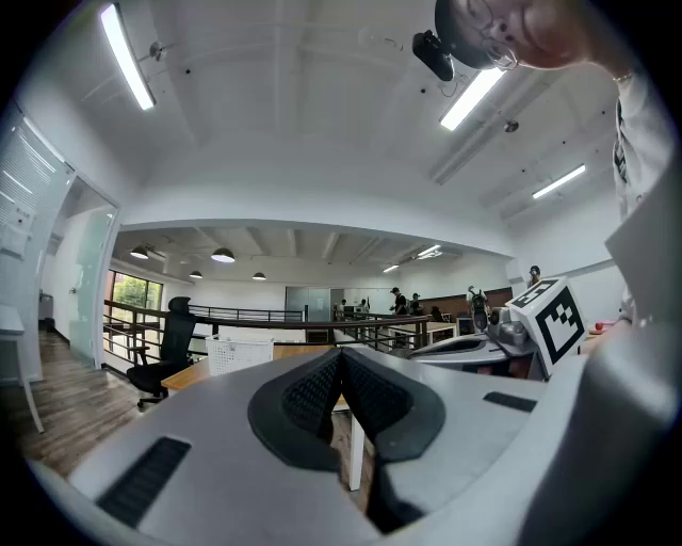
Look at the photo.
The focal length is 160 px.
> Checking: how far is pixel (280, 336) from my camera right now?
Looks like 5.96 meters.
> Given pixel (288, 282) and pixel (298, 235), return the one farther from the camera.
That's pixel (288, 282).
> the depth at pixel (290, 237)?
Roughly 5.56 meters from the viewpoint.
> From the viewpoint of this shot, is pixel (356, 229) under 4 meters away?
Yep.
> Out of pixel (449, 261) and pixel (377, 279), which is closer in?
Pixel (449, 261) is in front.
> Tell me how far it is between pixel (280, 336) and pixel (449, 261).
Somewhere around 6.99 meters.
